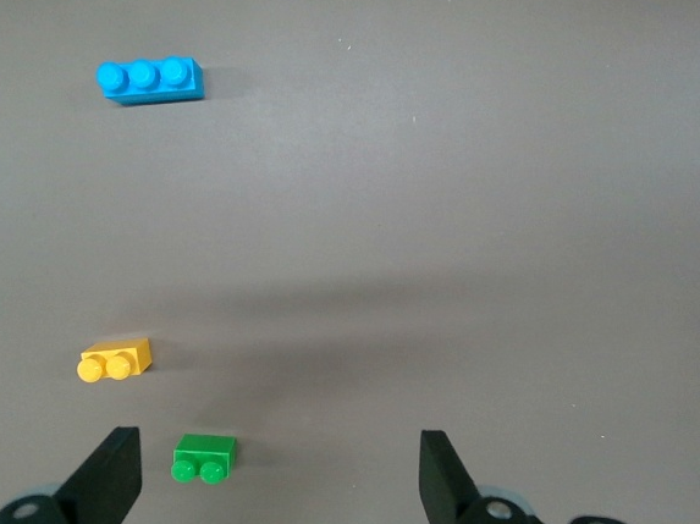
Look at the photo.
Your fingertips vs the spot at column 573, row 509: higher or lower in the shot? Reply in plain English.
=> In the shot, the fingertips appear higher than the spot at column 573, row 509.
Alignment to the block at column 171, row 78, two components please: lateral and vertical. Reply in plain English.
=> Move 128 mm to the left and 213 mm up.
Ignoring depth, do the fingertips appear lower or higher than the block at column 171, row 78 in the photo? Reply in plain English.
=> The fingertips are lower in the photo.
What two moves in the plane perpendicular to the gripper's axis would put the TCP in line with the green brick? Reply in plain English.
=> Shift 108 mm to the left and 187 mm down.
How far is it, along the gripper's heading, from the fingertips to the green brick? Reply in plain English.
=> 347 mm from the fingertips.
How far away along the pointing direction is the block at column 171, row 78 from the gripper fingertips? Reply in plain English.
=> Still 315 mm.
